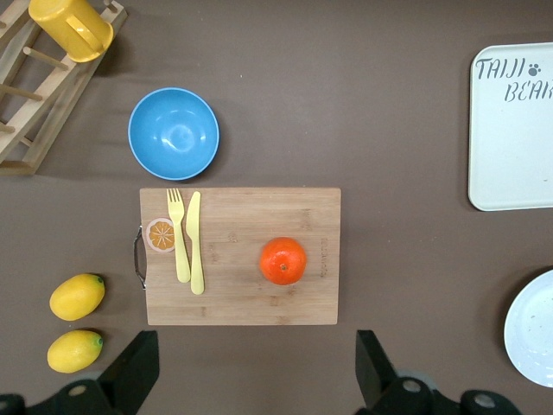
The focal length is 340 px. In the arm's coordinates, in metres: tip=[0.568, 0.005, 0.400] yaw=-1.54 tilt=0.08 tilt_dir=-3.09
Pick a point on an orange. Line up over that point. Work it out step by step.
Orange: at (282, 259)
Spot straight below the gripper: (272, 209)
Offset right in the picture ~ 0.015 m
Offset up in the picture ~ -0.067 m
Picture right, in the arm's axes = (cos(yaw), sin(yaw)) = (cos(-1.54), sin(-1.54)) = (0.031, -1.000)
Picture up, in the arm's axes = (-sin(yaw), cos(yaw)) = (1.000, 0.031)
Move = offset right * picture right + offset up * picture up = 0.015 * (0.031, -1.000) + (-0.067) * (1.000, 0.031) = (-0.067, -0.017) m
Goal = tip + move = (0.568, 0.005) + (-0.067, -0.017) = (0.501, -0.012) m
Length of the move = sqrt((-0.067)**2 + (-0.017)**2) = 0.069 m
Lined up already (within 0.02 m)? 0.069 >= 0.02, so no
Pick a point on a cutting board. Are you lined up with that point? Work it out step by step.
Cutting board: at (240, 218)
Spot straight below the gripper: (272, 209)
Offset right in the picture ~ -0.053 m
Offset up in the picture ~ -0.014 m
Picture right, in the arm's axes = (cos(yaw), sin(yaw)) = (cos(-1.54), sin(-1.54)) = (0.031, -1.000)
Picture up, in the arm's axes = (-sin(yaw), cos(yaw)) = (1.000, 0.031)
Move = offset right * picture right + offset up * picture up = -0.053 * (0.031, -1.000) + (-0.014) * (1.000, 0.031) = (-0.016, 0.053) m
Goal = tip + move = (0.568, 0.005) + (-0.016, 0.053) = (0.552, 0.058) m
Length of the move = sqrt((-0.016)**2 + 0.053**2) = 0.055 m
Lined up (within 0.02 m)? 0.055 >= 0.02, so no
